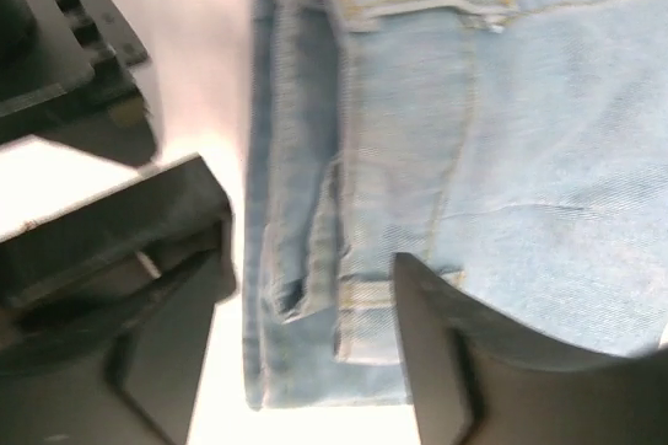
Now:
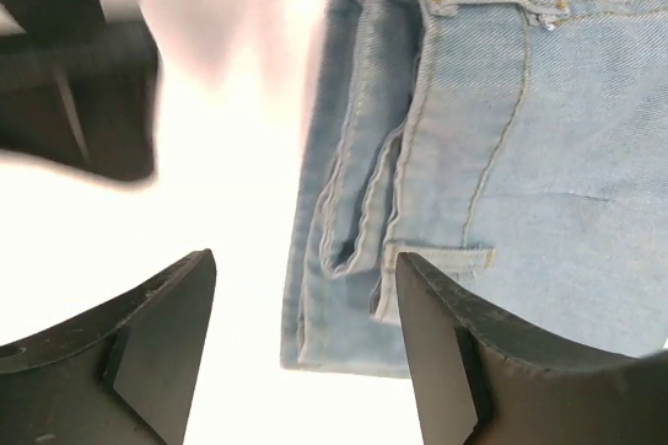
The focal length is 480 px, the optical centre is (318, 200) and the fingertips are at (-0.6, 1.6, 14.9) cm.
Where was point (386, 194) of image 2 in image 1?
[333, 228]
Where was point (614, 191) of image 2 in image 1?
[588, 198]
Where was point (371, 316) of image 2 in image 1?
[335, 357]
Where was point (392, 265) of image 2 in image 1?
[349, 304]
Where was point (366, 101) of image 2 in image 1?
[296, 128]
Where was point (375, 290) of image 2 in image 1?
[336, 328]
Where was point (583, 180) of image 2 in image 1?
[554, 189]
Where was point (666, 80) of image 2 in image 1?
[636, 75]
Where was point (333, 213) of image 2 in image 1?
[277, 253]
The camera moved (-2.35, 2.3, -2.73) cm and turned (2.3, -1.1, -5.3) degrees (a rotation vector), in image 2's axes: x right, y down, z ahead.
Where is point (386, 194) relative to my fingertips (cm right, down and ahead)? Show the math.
In image 1: (333, 228)
Lens distortion: small
With the camera's turn undone = (333, 228) rotated by (-2.3, 1.1, 5.3) degrees = (339, 249)
Shift in y = 249 − 194 = 55 px
Pixels from centre = 249 − 200 = 49 px
Depth = (focal length × move down − pixels from centre × move ahead) / shift = (480 × 2.3 − 49 × (-2.73)) / 55 = (1104 − (-133.77)) / 55 = 1237.77 / 55 = 22.5 cm
Right of the camera = (x − centre x) × depth / focal length = (386 − 318) × 22.5 / 480 = 3.2 cm
Down from the camera = (y − centre y) × depth / focal length = (194 − 200) × 22.5 / 480 = -0.3 cm
Offset = (right, down, depth) − fingertips = (3.2, -0.3, 22.5) − (-0.6, 1.6, 14.9) = (3.8, -1.9, 7.6) cm
Would closing now pinch that exact spot? no
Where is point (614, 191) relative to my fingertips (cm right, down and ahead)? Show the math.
In image 1: (588, 198)
Lens distortion: small
With the camera's turn undone = (588, 198) rotated by (-2.3, 1.1, 5.3) degrees = (599, 243)
Shift in y = 243 − 191 = 52 px
Pixels from centre = 243 − 200 = 43 px
Depth = (focal length × move down − pixels from centre × move ahead) / shift = (480 × 2.3 − 43 × (-2.73)) / 52 = (1104 − (-117.39)) / 52 = 1221.39 / 52 = 23.5 cm
Right of the camera ≈ 14.7 cm
Down from the camera ≈ -0.4 cm
Offset = (right, down, depth) − fingertips = (14.7, -0.4, 23.5) − (-0.6, 1.6, 14.9) = (15.3, -2.0, 8.6) cm
Would closing now pinch that exact spot? no
